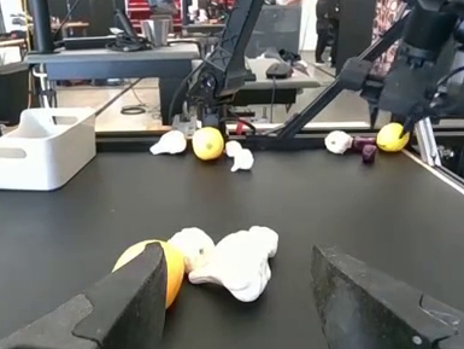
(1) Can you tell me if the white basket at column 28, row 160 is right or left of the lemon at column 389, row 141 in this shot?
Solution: left
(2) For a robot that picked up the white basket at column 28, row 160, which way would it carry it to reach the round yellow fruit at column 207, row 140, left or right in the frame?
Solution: right
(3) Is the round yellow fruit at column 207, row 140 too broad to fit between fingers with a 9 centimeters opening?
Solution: no
